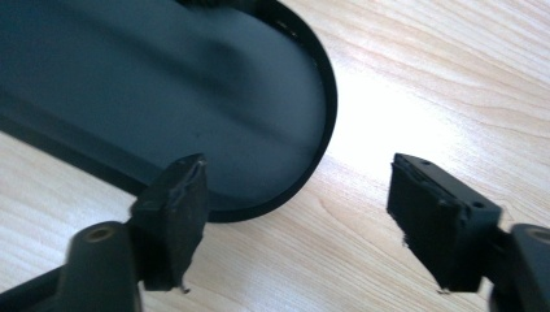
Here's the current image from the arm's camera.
the black oval tray seen at (195, 98) depth (from camera) - 21 centimetres
closer to viewer the spot at pixel (164, 239) vs the spot at pixel (57, 102) - the spot at pixel (164, 239)
the spot at pixel (66, 108) camera range - 21 centimetres
